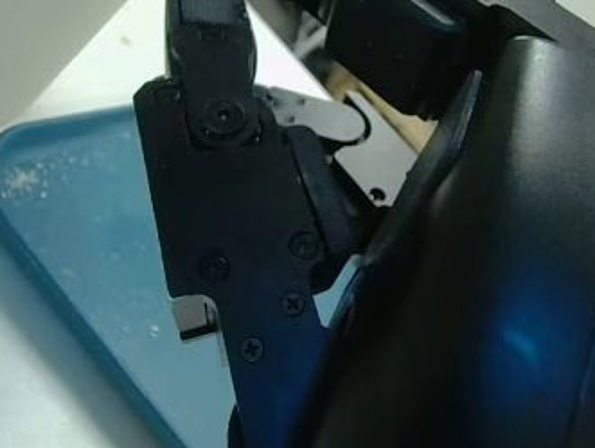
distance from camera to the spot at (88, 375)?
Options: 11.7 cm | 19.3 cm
19.3 cm
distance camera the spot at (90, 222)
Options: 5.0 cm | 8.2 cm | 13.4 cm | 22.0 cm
22.0 cm
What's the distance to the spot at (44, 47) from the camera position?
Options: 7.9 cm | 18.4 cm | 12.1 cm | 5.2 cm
18.4 cm
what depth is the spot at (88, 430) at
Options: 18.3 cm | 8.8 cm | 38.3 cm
18.3 cm
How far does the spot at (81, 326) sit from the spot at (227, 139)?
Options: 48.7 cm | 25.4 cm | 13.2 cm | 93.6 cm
13.2 cm
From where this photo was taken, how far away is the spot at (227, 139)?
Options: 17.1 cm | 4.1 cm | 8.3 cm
8.3 cm
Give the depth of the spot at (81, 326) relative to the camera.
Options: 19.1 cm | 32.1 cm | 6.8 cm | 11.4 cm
19.1 cm
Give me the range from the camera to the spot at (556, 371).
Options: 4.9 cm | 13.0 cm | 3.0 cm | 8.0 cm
4.9 cm
